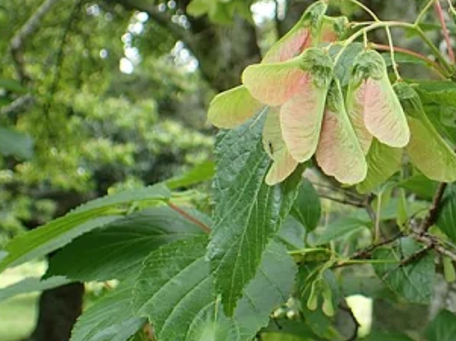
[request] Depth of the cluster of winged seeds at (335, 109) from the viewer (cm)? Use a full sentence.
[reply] The depth at the cluster of winged seeds at (335, 109) is 37.2 cm.
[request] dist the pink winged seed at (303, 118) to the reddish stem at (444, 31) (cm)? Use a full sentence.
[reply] The actual distance between the pink winged seed at (303, 118) and the reddish stem at (444, 31) is close to 9.2 cm.
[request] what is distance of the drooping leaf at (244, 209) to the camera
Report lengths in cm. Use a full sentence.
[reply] The drooping leaf at (244, 209) appears at a camera distance of 37.7 cm.
